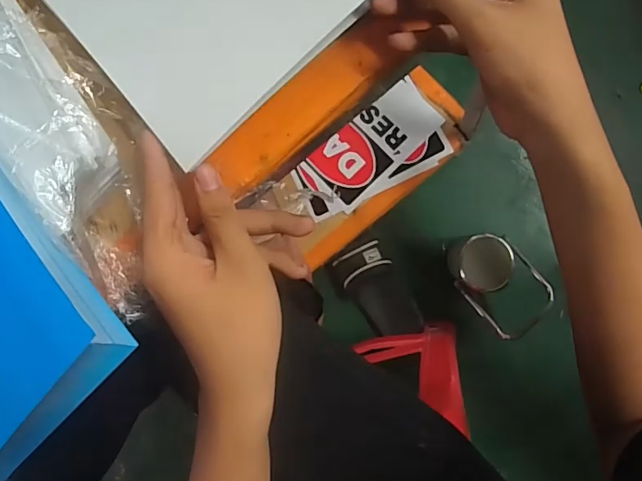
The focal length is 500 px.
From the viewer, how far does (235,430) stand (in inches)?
10.57

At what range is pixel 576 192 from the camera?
24.4 cm

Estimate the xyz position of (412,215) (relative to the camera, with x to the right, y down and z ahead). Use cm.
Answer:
(17.9, -5.0, 97.5)

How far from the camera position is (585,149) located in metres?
0.230

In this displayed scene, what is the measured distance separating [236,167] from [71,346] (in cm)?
14.7

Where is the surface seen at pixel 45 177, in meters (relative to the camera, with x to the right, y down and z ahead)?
(-0.151, -0.037, 0.247)

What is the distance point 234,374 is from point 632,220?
0.805 feet

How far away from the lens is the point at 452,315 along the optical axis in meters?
0.976

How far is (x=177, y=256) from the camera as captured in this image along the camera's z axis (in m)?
0.261

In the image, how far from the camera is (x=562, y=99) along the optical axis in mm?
225

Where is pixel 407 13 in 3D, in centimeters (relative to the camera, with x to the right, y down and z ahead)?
(5.7, -13.9, 28.4)

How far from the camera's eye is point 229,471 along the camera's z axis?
10.67 inches

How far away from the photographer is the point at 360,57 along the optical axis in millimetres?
293

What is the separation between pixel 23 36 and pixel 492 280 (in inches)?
28.82

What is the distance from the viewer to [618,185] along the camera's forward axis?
0.802 ft

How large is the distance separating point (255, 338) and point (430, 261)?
2.499 ft
